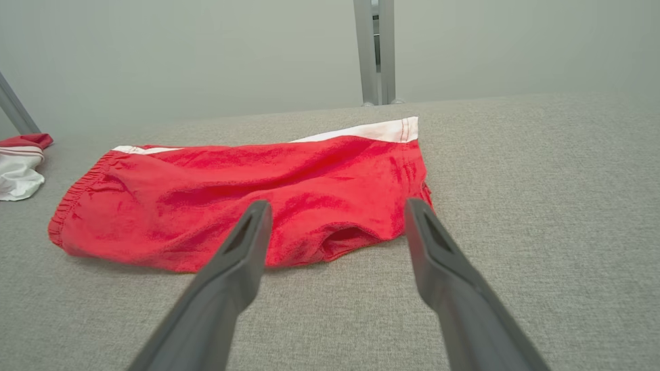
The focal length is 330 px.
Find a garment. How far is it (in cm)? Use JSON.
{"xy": [149, 212], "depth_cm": 26.3}
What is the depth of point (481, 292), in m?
0.073
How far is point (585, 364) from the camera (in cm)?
17.2
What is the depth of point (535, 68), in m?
0.698
